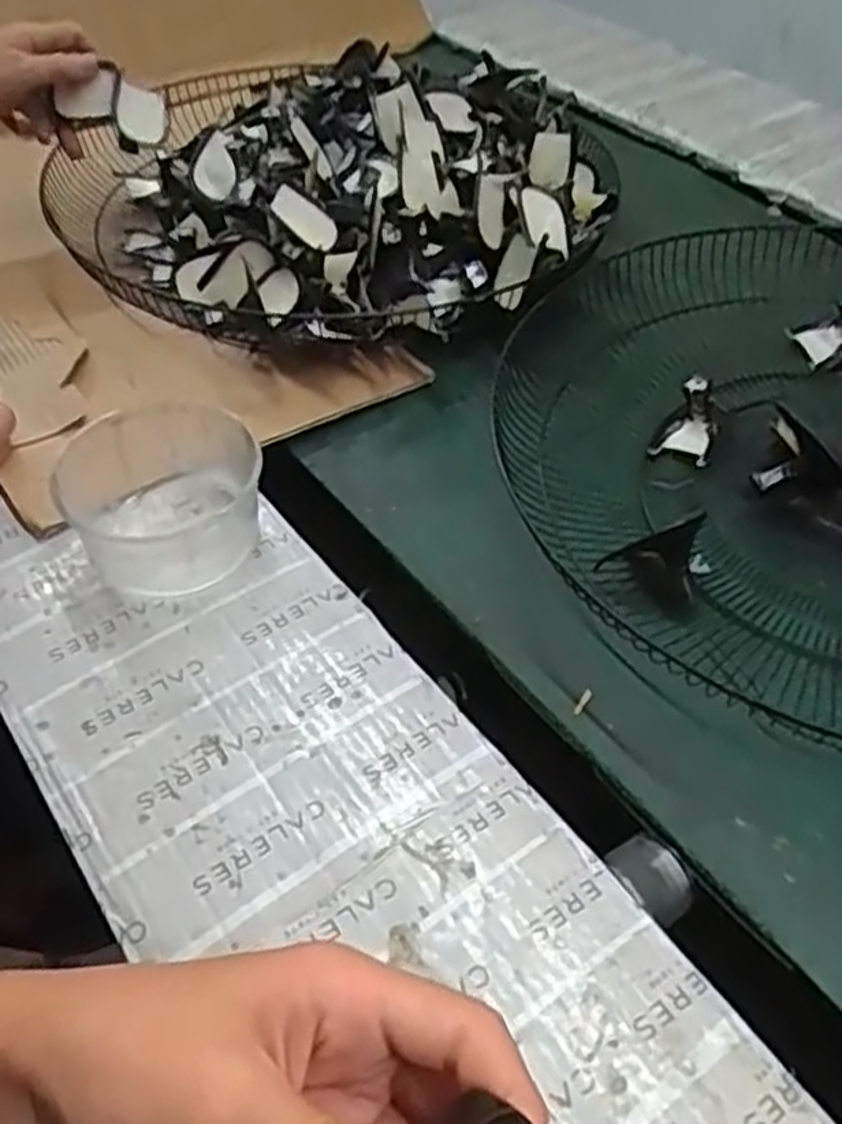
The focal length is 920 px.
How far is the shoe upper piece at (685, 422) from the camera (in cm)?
63.6
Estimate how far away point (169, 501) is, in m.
0.52
